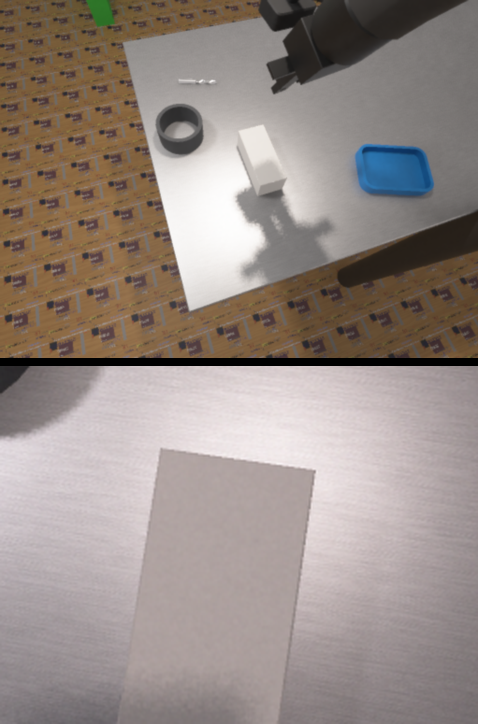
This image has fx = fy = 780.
**Question:** Point (316, 367) further away than the box seen at (214, 612)?
**Answer:** yes

**Question:** Which of point (403, 540) or point (299, 475) is the shorter distance from the camera?
**Answer:** point (299, 475)

**Question:** Next, the distance between the box seen at (214, 612) and point (225, 522). [m] No need to be exact.
**Answer:** 0.03 m

